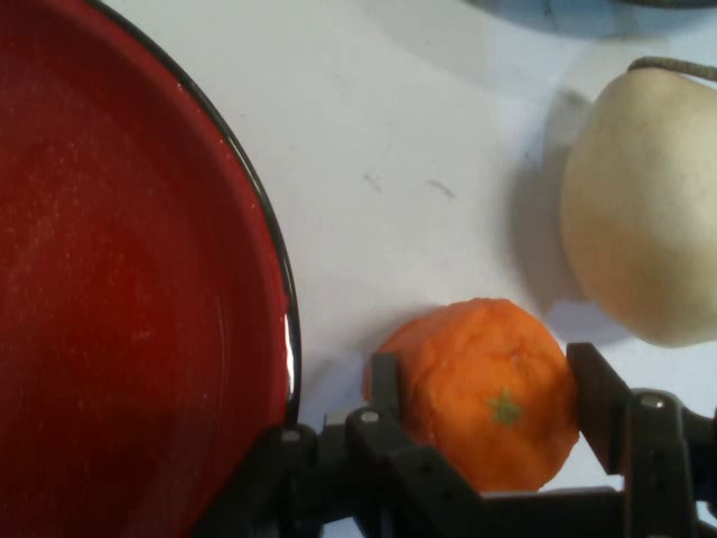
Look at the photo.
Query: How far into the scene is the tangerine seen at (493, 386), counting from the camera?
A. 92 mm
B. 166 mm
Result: B
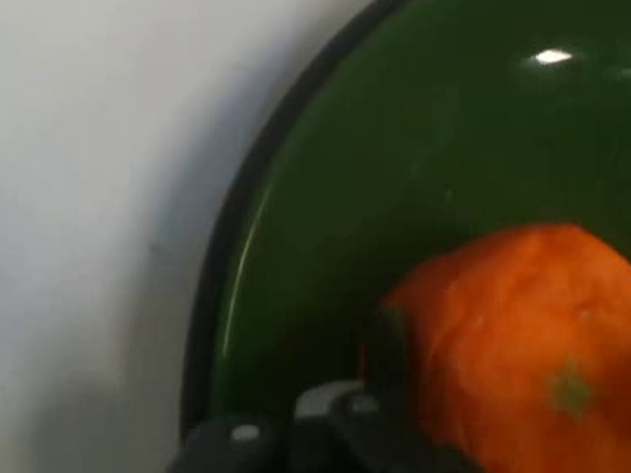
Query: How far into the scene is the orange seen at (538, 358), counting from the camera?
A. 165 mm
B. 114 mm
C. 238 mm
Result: A
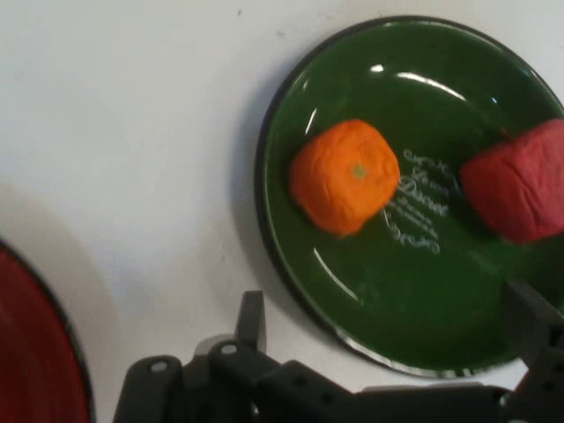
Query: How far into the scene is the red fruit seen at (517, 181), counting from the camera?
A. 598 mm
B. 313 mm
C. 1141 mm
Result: B
